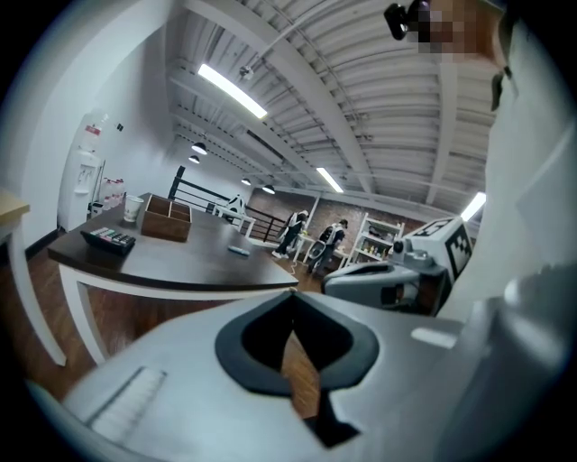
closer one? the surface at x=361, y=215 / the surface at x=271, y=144 In the depth comparison of the surface at x=361, y=215 and the surface at x=271, y=144, the closer one is the surface at x=271, y=144.
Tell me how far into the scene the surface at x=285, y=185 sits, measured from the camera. The surface at x=285, y=185 is at a depth of 585 centimetres.
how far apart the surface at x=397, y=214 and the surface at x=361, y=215 The surface at x=361, y=215 lies at a distance from the surface at x=397, y=214 of about 113 centimetres.
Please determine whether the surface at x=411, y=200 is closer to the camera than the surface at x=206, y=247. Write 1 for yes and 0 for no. 0
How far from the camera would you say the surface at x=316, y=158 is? The distance from the camera to the surface at x=316, y=158 is 368 centimetres.
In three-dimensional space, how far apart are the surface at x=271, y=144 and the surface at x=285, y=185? Straight-line distance, the surface at x=271, y=144 to the surface at x=285, y=185: 268 centimetres.
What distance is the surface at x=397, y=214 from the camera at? The z-distance from the camera to the surface at x=397, y=214 is 346 centimetres.
